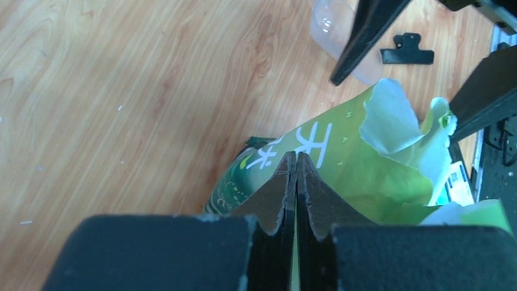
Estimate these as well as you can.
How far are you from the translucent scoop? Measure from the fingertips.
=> 28.5 centimeters.
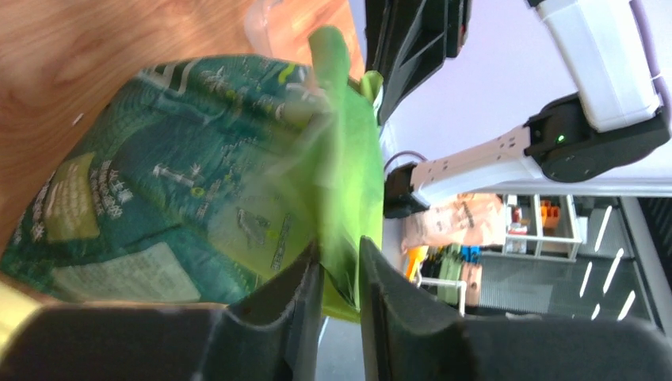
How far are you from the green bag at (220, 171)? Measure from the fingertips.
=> 7.2 centimeters.
